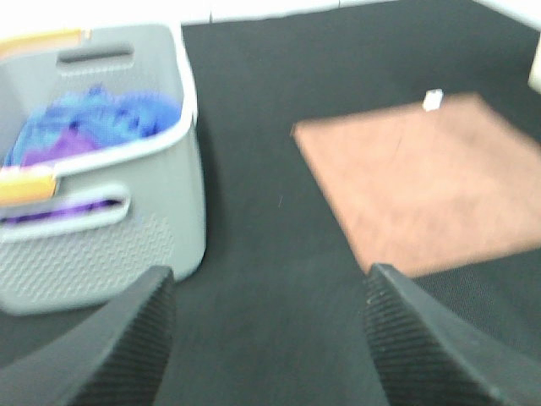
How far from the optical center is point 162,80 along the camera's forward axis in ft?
2.211

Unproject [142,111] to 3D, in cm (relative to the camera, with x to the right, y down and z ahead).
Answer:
(-18.4, -10.6, 60.8)

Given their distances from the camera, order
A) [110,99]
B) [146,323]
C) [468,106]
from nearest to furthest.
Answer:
1. [146,323]
2. [110,99]
3. [468,106]

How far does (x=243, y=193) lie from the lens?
61.0 centimetres

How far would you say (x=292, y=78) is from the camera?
0.891 metres

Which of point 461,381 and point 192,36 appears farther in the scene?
point 192,36

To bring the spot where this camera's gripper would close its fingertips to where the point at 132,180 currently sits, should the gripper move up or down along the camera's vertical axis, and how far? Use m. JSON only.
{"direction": "up", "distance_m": 0.035}

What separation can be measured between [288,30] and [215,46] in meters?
0.207

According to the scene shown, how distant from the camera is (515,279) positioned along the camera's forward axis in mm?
478

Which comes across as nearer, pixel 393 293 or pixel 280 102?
pixel 393 293

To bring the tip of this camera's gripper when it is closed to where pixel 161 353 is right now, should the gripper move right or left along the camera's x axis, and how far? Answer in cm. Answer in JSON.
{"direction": "left", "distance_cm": 2.7}

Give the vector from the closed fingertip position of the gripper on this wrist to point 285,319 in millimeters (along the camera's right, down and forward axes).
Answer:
(18, 113, 329)

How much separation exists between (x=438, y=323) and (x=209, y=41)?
1.075 m

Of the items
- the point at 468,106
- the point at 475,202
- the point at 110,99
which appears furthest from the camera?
the point at 468,106

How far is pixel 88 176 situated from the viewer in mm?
361

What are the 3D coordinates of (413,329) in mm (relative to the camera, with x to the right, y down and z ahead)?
(30, 30, 88)

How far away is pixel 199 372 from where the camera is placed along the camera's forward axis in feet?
1.340

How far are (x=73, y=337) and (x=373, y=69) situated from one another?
2.972 feet

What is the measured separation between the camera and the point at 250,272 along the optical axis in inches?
19.66

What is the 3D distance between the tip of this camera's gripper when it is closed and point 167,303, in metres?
0.028

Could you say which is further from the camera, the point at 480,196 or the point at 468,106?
the point at 468,106

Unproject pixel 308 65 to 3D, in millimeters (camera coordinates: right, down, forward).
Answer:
(89, -266, 935)

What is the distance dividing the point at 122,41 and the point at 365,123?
1.376 ft

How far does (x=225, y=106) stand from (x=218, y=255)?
37.8 centimetres

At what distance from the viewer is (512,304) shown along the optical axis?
45.4cm

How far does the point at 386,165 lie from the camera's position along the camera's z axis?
645 mm

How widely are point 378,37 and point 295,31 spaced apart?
8.36 inches
